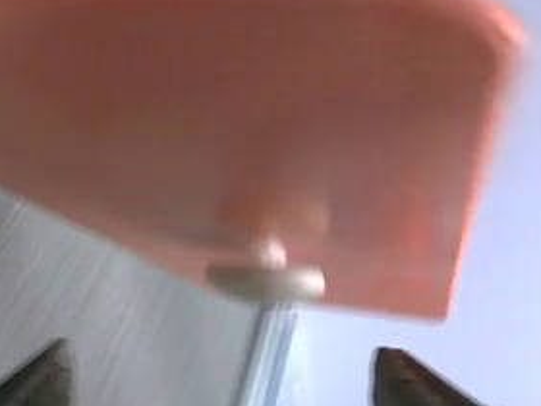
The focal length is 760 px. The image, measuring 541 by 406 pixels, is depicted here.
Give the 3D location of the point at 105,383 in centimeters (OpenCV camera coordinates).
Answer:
(-7.1, 7.7, 31.8)

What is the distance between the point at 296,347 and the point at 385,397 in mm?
657

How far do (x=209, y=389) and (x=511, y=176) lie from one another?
32.5 centimetres

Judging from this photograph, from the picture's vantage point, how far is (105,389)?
318 millimetres

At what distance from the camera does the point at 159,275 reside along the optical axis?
38.4 cm

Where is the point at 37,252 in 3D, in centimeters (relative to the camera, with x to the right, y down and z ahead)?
(-8.2, 1.7, 26.4)

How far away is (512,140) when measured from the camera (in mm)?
627

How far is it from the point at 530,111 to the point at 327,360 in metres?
0.34

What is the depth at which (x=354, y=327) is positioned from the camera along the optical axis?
0.77 m

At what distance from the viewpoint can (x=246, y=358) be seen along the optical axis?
1.908 ft

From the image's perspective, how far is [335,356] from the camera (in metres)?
0.80

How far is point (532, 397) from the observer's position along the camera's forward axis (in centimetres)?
77.2

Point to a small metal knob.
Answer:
(267,275)

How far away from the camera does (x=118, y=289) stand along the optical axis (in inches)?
13.13

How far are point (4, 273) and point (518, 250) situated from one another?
0.54 m
